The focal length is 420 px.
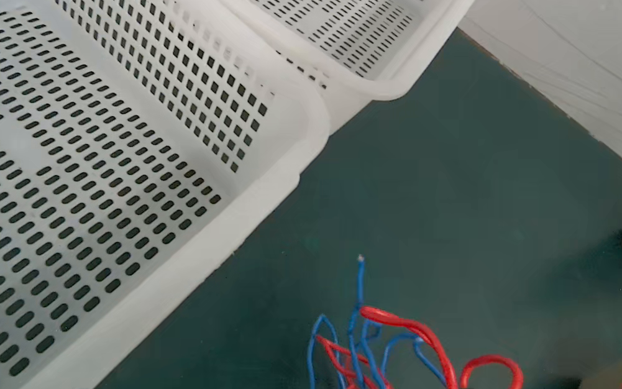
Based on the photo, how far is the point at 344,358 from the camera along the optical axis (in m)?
0.299

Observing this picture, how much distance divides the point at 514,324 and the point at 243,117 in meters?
0.269

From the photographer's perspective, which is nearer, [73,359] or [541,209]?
[73,359]

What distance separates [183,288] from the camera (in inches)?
7.08

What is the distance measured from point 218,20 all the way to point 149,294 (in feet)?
0.602

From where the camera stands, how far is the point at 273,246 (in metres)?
0.323

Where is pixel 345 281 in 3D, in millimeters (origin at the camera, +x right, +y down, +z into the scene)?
(25, 62, 330)

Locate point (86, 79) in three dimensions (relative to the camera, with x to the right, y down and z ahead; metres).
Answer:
(-0.191, -0.091, 0.332)

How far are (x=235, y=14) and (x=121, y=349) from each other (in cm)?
21.8

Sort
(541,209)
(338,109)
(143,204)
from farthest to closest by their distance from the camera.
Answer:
(541,209)
(338,109)
(143,204)

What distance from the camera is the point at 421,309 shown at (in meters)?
0.340

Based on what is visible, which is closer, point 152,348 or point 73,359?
point 73,359

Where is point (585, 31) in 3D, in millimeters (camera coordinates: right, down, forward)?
(333, -189, 542)

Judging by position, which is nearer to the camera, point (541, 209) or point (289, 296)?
point (289, 296)

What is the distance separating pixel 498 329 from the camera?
35.5 centimetres

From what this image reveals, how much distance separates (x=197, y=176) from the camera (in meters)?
0.324

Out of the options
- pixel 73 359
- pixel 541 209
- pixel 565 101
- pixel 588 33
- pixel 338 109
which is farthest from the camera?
pixel 565 101

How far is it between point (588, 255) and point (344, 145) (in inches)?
10.00

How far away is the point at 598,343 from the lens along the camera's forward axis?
38.0 cm

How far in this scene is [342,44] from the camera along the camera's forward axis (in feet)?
1.530

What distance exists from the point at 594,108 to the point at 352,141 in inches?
14.90

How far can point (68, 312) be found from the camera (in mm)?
244

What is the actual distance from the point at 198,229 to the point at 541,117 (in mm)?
432
